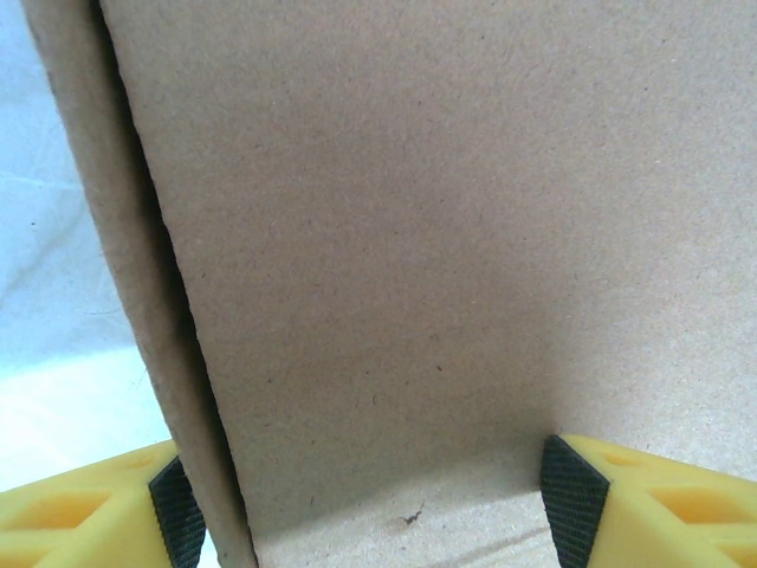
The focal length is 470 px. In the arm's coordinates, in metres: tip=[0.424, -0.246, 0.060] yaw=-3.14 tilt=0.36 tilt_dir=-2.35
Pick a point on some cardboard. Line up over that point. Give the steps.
Cardboard: pixel (461, 224)
Where the gripper would land: (375, 461)
Error right in the image ≈ 0.012 m
Error up in the image ≈ 0.048 m
Image right, in the arm's axes = (cos(yaw), sin(yaw)) = (cos(-3.14), sin(-3.14)) = (-1.000, -0.002)
Image up, in the arm's axes = (-sin(yaw), cos(yaw)) = (0.002, -1.000)
Move = error right * image right + error up * image up = 0.012 * (-1.000, -0.002) + 0.048 * (0.002, -1.000) = (-0.012, -0.048) m
Goal = tip + move = (0.424, -0.246) + (-0.012, -0.048) = (0.412, -0.294) m
Distance to move = sqrt((-0.012)^2 + (-0.048)^2) = 0.049 m
Lined up to begin with (within 0.02 m)? 0.049 >= 0.02, so no
